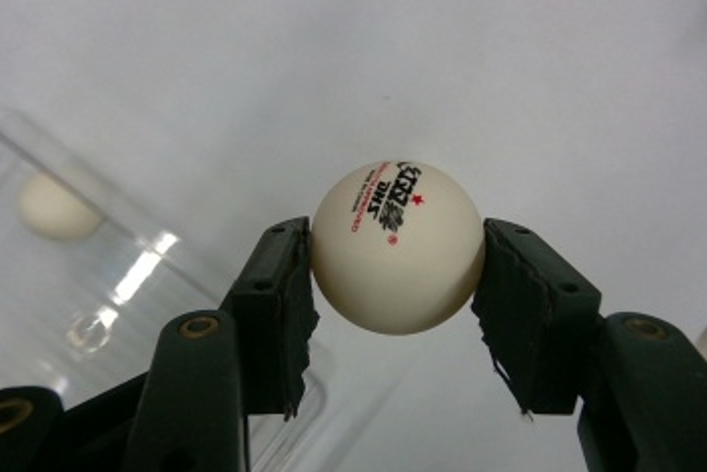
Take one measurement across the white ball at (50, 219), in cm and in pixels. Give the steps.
Actual size ~ 2.8 cm
Opposite edges: (39, 235), (70, 193)
Size in pixels = sqrt((70 - 39)**2 + (235 - 193)**2) = 52 px
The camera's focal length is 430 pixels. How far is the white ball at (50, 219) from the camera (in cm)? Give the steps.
Distance = focal length * actual size / size in pixels = 430 * 2.8 / 52 = 23.2 cm
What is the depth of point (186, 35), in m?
0.261
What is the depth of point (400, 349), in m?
0.253
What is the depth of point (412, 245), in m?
0.079
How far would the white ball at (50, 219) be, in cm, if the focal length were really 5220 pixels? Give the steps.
Distance = focal length * actual size / size in pixels = 5220 * 2.8 / 52 = 281.1 cm
